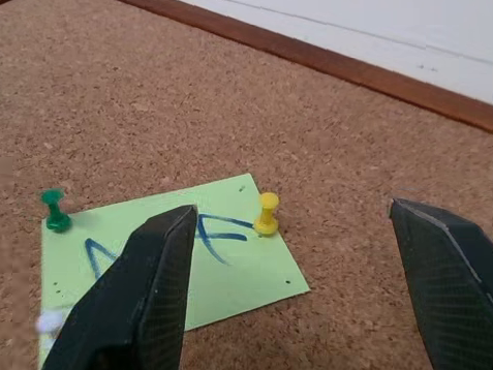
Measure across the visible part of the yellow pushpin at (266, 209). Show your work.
Actual size ≈ 1.5 cm
Edges: (266, 236), (267, 192)
Size in pixels = √((267 - 266)² + (236 - 192)²) = 44 px
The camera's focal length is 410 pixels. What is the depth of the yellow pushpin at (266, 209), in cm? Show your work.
Depth = focal length · actual size / size in pixels = 410 · 1.5 / 44 = 14.0 cm
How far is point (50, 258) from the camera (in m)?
0.130
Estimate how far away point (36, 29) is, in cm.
22.7
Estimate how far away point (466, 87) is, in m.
0.223
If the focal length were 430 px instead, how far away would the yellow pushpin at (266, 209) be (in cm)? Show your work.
Depth = focal length · actual size / size in pixels = 430 · 1.5 / 44 = 14.7 cm
